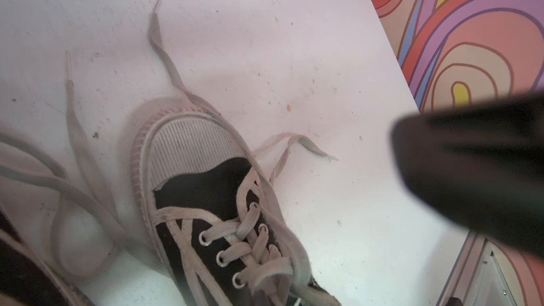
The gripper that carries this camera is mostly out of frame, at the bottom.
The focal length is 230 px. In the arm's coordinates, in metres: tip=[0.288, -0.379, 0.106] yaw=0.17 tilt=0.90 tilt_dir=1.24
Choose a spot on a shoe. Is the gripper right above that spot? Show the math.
Shoe: pixel (226, 244)
Going straight down, the gripper lands at: (209, 287)
Error right in the picture ≈ 0.011 m
Error up in the picture ≈ 0.022 m
Picture right, in the arm's axes = (cos(yaw), sin(yaw)) = (cos(0.17), sin(0.17)) = (0.986, 0.169)
Picture up, in the arm's axes = (-sin(yaw), cos(yaw)) = (-0.169, 0.986)
Move = error right × picture right + error up × picture up = 0.011 × (0.986, 0.169) + 0.022 × (-0.169, 0.986) = (0.007, 0.024) m
New position = tip + move = (0.288, -0.379) + (0.007, 0.024) = (0.295, -0.355) m
Distance to move = √(0.007² + 0.024²) = 0.025 m
Lined up (within 0.02 m)? 0.025 ≥ 0.02, so no
